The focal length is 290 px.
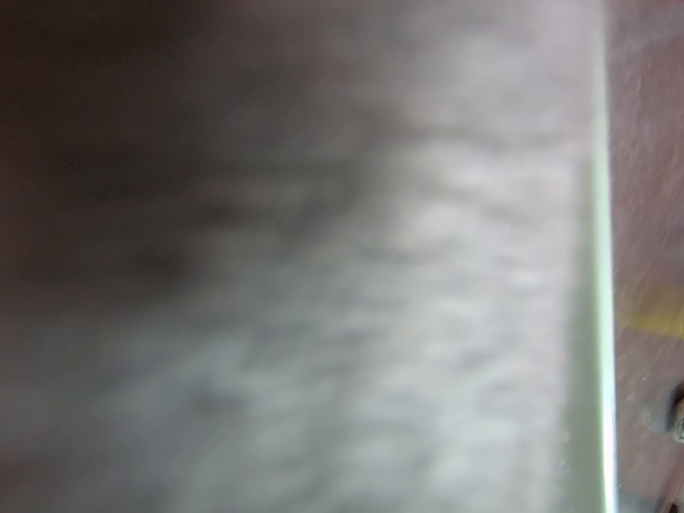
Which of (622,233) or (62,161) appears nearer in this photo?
(62,161)

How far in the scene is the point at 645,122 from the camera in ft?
1.064

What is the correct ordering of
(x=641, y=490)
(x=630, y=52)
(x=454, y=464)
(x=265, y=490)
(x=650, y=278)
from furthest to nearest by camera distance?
(x=641, y=490)
(x=650, y=278)
(x=630, y=52)
(x=454, y=464)
(x=265, y=490)

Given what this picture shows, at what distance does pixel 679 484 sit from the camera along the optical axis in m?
0.521

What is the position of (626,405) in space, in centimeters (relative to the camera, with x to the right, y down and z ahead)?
(35.1, 17.2, 35.4)

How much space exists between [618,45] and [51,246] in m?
0.442

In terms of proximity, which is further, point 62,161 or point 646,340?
point 646,340

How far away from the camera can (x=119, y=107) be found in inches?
3.46

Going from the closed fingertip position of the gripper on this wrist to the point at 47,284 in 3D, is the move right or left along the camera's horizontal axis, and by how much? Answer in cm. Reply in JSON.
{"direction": "left", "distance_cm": 8.5}

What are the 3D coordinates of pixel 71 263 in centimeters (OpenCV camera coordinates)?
(-8.0, 0.2, 8.5)

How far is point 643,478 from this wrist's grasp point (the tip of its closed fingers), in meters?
0.587

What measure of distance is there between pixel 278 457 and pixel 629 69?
44.3 cm

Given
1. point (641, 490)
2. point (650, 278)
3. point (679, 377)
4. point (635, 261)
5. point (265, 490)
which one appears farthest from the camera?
point (679, 377)

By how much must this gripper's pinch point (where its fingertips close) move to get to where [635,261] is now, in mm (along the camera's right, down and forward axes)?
(343, -44, 240)

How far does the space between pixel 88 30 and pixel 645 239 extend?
0.521 meters

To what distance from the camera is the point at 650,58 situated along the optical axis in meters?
0.319

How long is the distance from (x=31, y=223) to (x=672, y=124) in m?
0.616

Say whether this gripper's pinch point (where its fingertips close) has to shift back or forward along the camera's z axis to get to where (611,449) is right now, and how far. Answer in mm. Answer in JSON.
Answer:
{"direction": "forward", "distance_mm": 239}

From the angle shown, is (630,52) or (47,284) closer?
(47,284)

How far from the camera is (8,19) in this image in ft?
0.247

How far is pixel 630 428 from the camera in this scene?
366mm

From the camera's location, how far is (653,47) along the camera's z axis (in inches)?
12.68

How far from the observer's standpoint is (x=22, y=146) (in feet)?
0.257

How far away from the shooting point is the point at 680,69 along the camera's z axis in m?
0.376

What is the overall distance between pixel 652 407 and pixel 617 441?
13.2cm

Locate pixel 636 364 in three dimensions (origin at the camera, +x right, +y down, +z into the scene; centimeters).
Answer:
(37.3, 12.7, 36.3)
